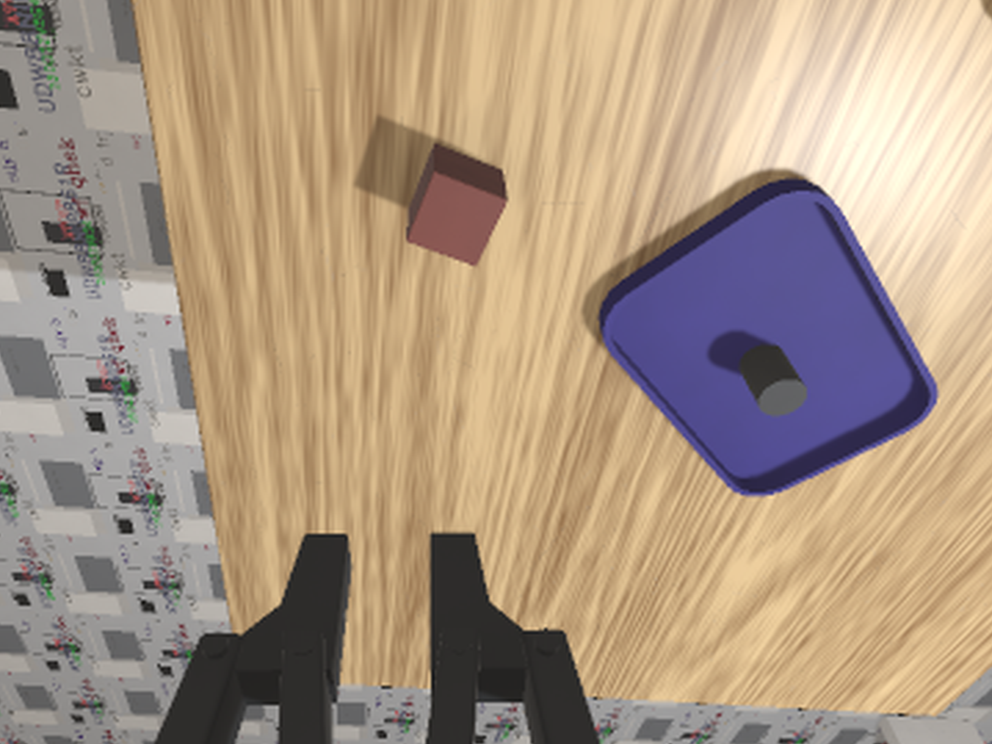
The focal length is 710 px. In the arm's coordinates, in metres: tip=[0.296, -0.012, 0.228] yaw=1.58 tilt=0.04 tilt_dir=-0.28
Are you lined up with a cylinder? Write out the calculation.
Cylinder: pixel (772, 380)
Spot straight below the gripper: (419, 114)
Gap right in the picture ~ 0.210 m
Gap up in the picture ~ -0.143 m
Picture right, in the arm's axes = (cos(yaw), sin(yaw)) = (cos(1.58), sin(1.58)) = (-0.009, 1.000)
Picture up, in the arm's axes = (-sin(yaw), cos(yaw)) = (-1.000, -0.009)
Move = gap right * picture right + gap up * picture up = 0.210 * (-0.009, 1.000) + (-0.143) * (-1.000, -0.009) = (0.141, 0.211) m
Target = tip + move = (0.296, -0.012) + (0.141, 0.211) = (0.437, 0.199) m
Length of the move = sqrt(0.141**2 + 0.211**2) = 0.254 m
Lined up (within 0.02 m)? 0.254 >= 0.02, so no
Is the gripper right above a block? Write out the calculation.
Block: pixel (457, 206)
Spot straight below the gripper: (419, 114)
Gap right in the picture ~ 0.020 m
Gap up in the picture ~ -0.031 m
Picture right, in the arm's axes = (cos(yaw), sin(yaw)) = (cos(1.58), sin(1.58)) = (-0.009, 1.000)
Picture up, in the arm's axes = (-sin(yaw), cos(yaw)) = (-1.000, -0.009)
Move = gap right * picture right + gap up * picture up = 0.020 * (-0.009, 1.000) + (-0.031) * (-1.000, -0.009) = (0.031, 0.020) m
Target = tip + move = (0.296, -0.012) + (0.031, 0.020) = (0.327, 0.008) m
Length of the move = sqrt(0.031**2 + 0.020**2) = 0.037 m
Lined up (within 0.02 m)? 0.037 >= 0.02, so no
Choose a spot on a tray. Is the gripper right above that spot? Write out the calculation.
Tray: pixel (788, 302)
Spot straight below the gripper: (419, 114)
Gap right in the picture ~ 0.222 m
Gap up in the picture ~ -0.111 m
Picture right, in the arm's axes = (cos(yaw), sin(yaw)) = (cos(1.58), sin(1.58)) = (-0.009, 1.000)
Picture up, in the arm's axes = (-sin(yaw), cos(yaw)) = (-1.000, -0.009)
Move = gap right * picture right + gap up * picture up = 0.222 * (-0.009, 1.000) + (-0.111) * (-1.000, -0.009) = (0.109, 0.223) m
Target = tip + move = (0.296, -0.012) + (0.109, 0.223) = (0.405, 0.211) m
Length of the move = sqrt(0.109**2 + 0.223**2) = 0.248 m
Lined up (within 0.02 m)? 0.248 >= 0.02, so no
